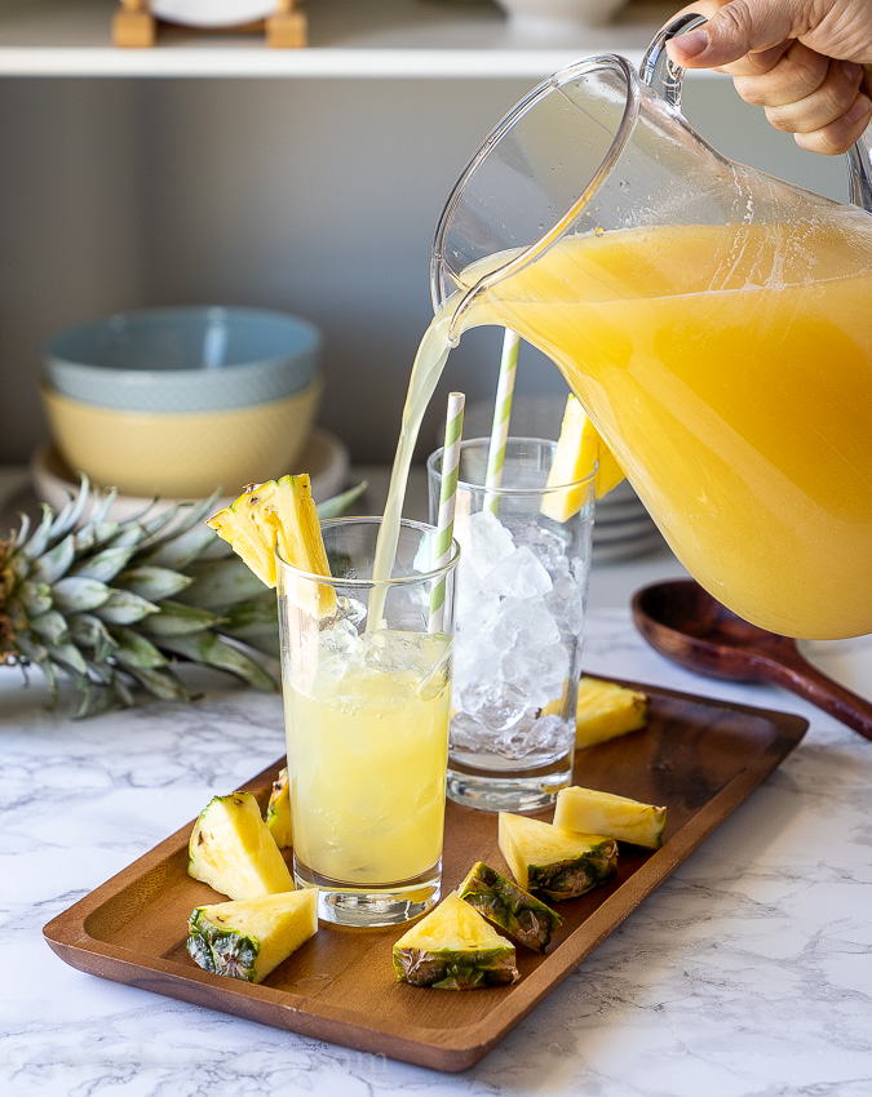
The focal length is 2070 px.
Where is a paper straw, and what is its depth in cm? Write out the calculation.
Position in the image: (446, 503)
Edge pixels: (436, 630), (456, 392)
Apparent size = sqrt((456 - 436)^2 + (630 - 392)^2) = 239 px
Physical size: about 9.2 cm
Distance from the camera = focal length * physical size / apparent size = 2070 * 9.2 / 239 = 79.7 cm
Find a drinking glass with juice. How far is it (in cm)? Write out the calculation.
Position in the image: (368, 724)
Edge pixels: (368, 519), (368, 922)
Apparent size = 922 - 519 = 403 px
Physical size: about 15.2 cm
Distance from the camera = focal length * physical size / apparent size = 2070 * 15.2 / 403 = 78.1 cm
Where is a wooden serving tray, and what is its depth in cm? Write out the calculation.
Position in the image: (359, 962)
Edge pixels: (75, 967), (804, 729)
Apparent size = sqrt((804 - 75)^2 + (967 - 729)^2) = 767 px
Physical size: about 28.7 cm
Distance from the camera = focal length * physical size / apparent size = 2070 * 28.7 / 767 = 77.5 cm
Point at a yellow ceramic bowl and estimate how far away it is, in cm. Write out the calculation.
Position in the image: (182, 443)
Edge pixels: (58, 445), (306, 440)
Apparent size = sqrt((306 - 58)^2 + (445 - 440)^2) = 248 px
Physical size: about 13.5 cm
Distance from the camera = focal length * physical size / apparent size = 2070 * 13.5 / 248 = 112.7 cm
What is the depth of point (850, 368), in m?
0.750
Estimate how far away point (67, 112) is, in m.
1.215
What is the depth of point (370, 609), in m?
0.769
